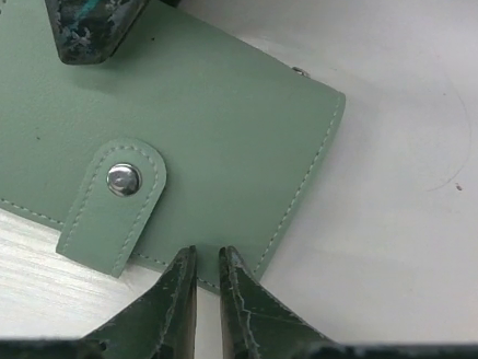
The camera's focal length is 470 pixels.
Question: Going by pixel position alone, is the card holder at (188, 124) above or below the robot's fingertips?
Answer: above

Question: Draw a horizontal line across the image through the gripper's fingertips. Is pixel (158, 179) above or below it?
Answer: above

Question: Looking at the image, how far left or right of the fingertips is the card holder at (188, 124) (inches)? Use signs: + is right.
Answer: -0.2

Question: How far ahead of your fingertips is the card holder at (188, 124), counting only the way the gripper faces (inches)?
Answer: 1.0

